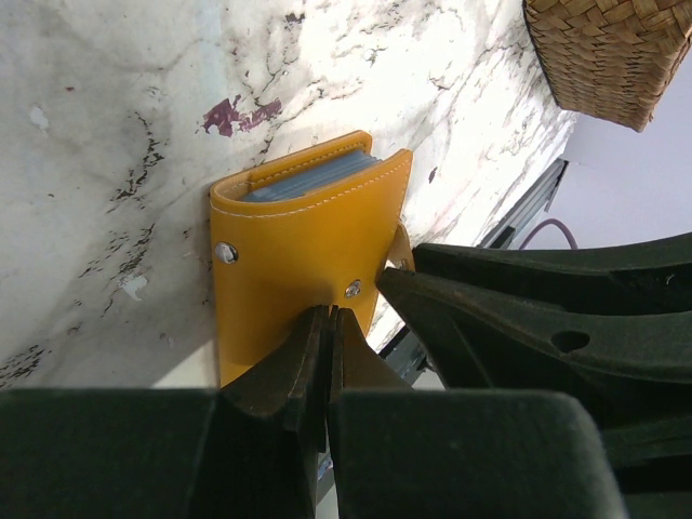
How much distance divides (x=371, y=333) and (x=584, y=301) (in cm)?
15.7

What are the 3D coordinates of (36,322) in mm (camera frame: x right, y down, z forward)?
(-66, 12, 88)

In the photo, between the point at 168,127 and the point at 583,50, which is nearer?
the point at 168,127

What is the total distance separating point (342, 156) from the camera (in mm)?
146

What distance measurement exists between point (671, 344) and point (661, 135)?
1.993 ft

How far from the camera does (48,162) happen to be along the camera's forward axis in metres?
0.076

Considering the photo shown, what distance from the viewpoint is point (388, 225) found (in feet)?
0.520

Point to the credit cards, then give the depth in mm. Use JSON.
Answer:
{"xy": [308, 180], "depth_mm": 128}

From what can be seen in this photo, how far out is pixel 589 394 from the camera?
0.394 ft

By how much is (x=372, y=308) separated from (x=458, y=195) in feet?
0.456

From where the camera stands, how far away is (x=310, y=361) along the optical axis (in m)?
0.094

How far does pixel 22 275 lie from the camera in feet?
0.266

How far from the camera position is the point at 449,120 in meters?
0.218

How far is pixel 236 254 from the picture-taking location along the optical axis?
4.43 inches

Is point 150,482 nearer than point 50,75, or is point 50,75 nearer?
point 150,482

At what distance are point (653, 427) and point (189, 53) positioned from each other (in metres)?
0.133

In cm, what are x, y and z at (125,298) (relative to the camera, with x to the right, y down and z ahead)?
(-5.5, 0.8, 10.4)
